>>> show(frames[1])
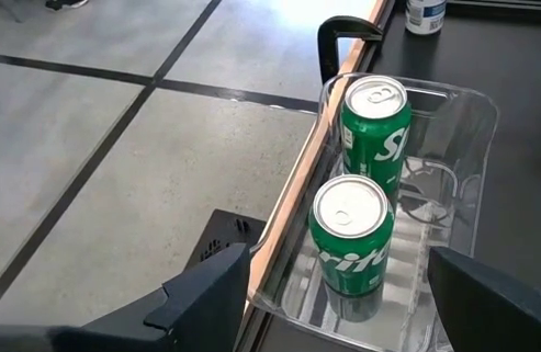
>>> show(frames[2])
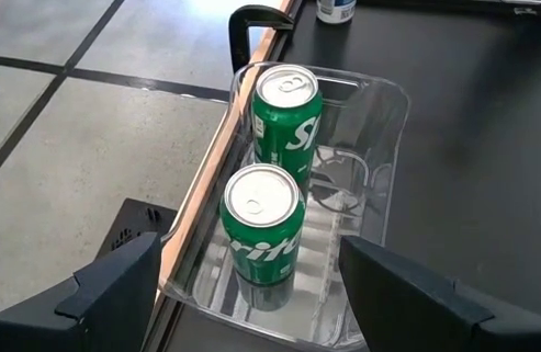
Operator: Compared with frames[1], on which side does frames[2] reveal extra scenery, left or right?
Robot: right
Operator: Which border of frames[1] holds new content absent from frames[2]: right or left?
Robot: left
